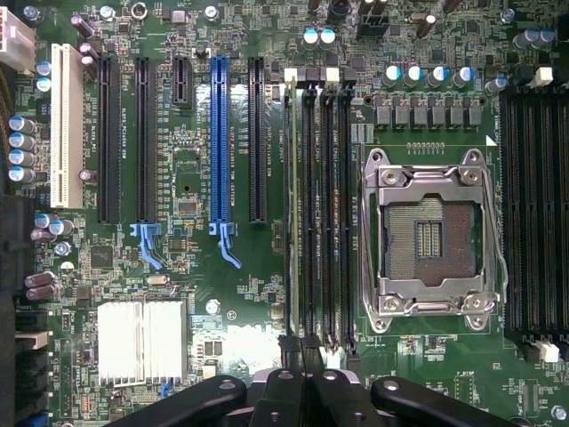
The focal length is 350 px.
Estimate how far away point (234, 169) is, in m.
0.20
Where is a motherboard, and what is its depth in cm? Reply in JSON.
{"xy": [242, 173], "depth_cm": 19.8}
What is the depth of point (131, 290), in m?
0.20
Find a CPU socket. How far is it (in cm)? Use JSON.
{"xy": [431, 253], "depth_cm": 19.7}
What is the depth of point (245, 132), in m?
0.20
